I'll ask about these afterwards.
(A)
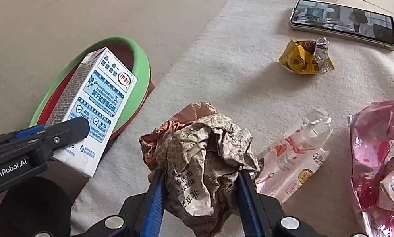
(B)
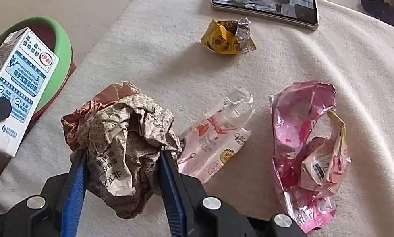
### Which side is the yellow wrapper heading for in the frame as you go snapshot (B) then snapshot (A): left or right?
right

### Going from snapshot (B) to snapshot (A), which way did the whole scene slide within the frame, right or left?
right

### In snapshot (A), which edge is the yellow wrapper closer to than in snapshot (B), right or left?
right

